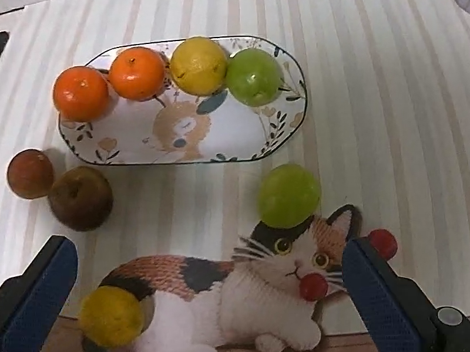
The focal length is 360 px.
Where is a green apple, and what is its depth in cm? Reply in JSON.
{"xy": [254, 74], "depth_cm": 35.0}
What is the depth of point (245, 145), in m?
0.365
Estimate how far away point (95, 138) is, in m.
0.397
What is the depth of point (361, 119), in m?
0.373
